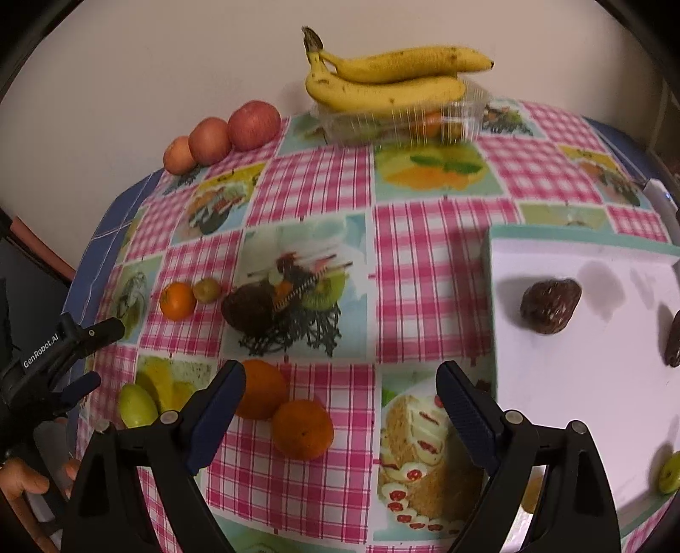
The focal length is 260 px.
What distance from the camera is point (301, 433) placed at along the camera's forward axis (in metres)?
0.125

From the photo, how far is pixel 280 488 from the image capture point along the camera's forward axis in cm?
13.4

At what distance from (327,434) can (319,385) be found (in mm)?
38

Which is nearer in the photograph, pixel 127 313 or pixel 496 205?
pixel 496 205

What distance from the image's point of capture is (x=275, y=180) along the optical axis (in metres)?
0.263

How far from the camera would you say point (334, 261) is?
0.651ft

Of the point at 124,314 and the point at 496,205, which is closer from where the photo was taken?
the point at 496,205

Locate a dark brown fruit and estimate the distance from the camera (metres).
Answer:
(550,305), 0.112 metres

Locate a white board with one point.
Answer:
(595, 361)

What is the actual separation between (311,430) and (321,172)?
0.233 meters

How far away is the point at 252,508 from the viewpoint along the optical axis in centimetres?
12.9

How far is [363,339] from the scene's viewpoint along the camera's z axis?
168mm

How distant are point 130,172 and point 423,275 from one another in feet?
2.263

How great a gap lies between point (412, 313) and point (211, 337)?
162 millimetres

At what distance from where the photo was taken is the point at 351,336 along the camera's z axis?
6.76 inches

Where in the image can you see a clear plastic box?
[403, 121]

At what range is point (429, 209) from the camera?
192 mm

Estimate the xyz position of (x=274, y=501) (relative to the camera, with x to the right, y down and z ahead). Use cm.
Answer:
(-4.3, 14.0, 13.0)

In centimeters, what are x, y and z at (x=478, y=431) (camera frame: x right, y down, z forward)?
(4.6, 4.6, 6.8)

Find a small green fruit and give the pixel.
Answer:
[671,472]

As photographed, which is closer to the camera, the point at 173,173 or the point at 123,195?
the point at 173,173
